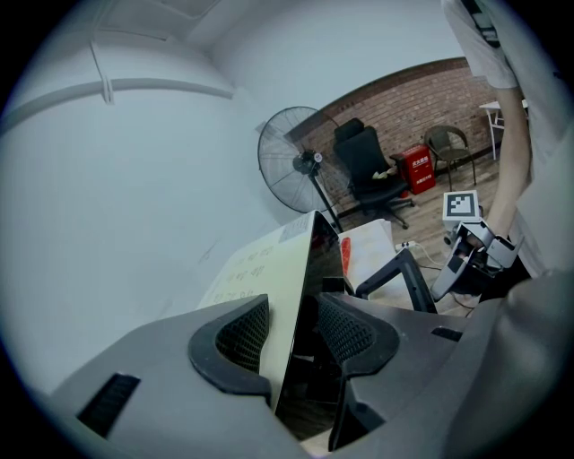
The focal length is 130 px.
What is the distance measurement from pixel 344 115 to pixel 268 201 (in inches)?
46.31

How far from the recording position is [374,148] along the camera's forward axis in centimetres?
103.8

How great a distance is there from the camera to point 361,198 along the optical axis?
1.250 metres

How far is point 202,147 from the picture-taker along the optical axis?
59.2 cm

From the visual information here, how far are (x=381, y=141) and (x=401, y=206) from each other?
0.754m

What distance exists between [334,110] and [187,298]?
175.7cm

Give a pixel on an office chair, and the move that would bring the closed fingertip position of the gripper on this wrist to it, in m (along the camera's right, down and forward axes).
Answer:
(368, 166), offset (0.763, -0.663, 1.038)

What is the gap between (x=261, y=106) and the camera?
1.054 m

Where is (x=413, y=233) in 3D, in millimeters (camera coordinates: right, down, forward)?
(1157, 50, 1005)

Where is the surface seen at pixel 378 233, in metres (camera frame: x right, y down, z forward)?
(0.297, 0.018, 0.406)

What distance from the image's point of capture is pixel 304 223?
15.5cm

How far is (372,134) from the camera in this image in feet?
3.231

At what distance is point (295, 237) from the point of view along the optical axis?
0.148 m

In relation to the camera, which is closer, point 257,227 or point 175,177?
point 175,177

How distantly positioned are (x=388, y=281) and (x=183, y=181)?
2.596 feet

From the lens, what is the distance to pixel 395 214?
1.186 m

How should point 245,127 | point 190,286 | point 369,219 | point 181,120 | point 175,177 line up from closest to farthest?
point 190,286 < point 175,177 < point 181,120 < point 245,127 < point 369,219

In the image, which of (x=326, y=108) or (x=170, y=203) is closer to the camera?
(x=170, y=203)
